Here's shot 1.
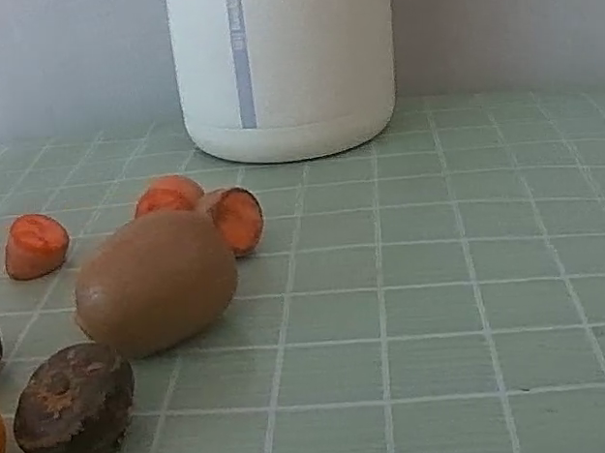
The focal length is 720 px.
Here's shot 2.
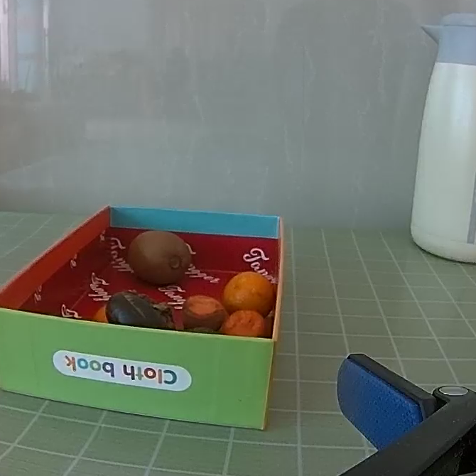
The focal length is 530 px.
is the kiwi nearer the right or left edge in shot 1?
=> left
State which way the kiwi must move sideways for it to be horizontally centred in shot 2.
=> right
